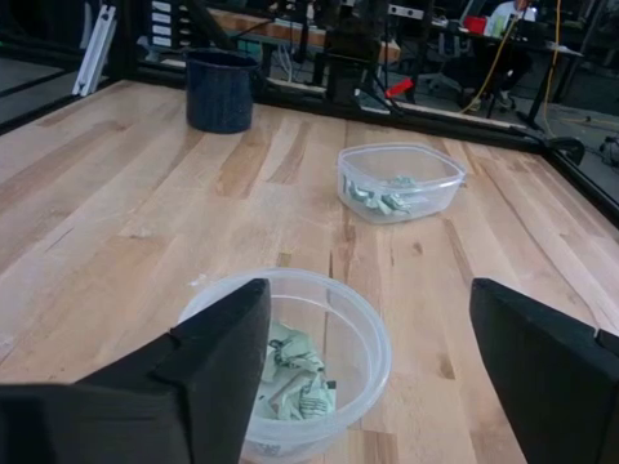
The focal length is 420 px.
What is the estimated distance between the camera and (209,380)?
68 mm

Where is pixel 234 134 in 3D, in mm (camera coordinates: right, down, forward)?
(-99, -130, 570)

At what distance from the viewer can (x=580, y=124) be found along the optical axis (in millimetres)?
3925

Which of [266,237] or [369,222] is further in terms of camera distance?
[369,222]

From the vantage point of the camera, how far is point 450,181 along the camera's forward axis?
16.60 inches

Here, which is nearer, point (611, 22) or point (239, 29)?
point (239, 29)

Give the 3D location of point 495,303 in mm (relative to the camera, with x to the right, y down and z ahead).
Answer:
(42, 16, 92)

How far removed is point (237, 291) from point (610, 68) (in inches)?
207.63

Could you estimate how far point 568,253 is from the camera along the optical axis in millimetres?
428

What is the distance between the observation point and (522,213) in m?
0.497

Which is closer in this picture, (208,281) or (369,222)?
(208,281)

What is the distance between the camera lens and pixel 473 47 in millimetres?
3503

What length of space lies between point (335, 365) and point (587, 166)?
3.755 meters

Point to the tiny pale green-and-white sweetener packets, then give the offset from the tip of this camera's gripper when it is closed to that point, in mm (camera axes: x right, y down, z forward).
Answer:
[294, 371], offset (-26, 60, 129)

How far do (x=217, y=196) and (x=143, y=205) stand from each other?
0.224 feet

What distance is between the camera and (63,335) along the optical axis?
0.259 metres

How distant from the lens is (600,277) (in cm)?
39.4

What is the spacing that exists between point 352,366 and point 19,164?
380 mm
